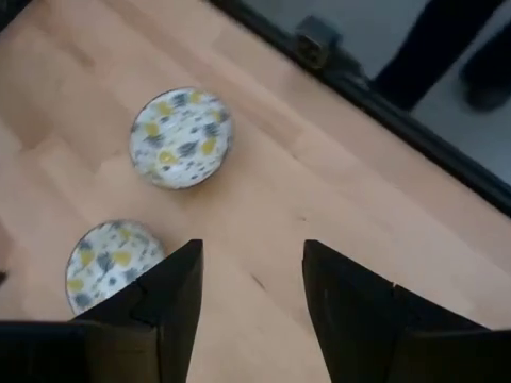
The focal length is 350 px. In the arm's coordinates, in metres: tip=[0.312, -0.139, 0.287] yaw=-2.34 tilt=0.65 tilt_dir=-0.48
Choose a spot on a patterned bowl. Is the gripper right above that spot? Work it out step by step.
Patterned bowl: at (117, 251)
Spot straight below the gripper: (290, 280)
Error right in the image: about -0.204 m
Error up in the image: about 0.034 m
Image right, in the arm's axes = (cos(yaw), sin(yaw)) = (cos(-2.34), sin(-2.34)) = (-0.696, -0.718)
Image up, in the arm's axes = (-sin(yaw), cos(yaw)) = (0.718, -0.696)
Move = error right * image right + error up * image up = -0.204 * (-0.696, -0.718) + 0.034 * (0.718, -0.696) = (0.166, 0.123) m
New position = tip + move = (0.312, -0.139) + (0.166, 0.123) = (0.478, -0.016) m
Length of the move = sqrt(0.166^2 + 0.123^2) = 0.207 m
Lined up (within 0.02 m)? 0.207 >= 0.02, so no
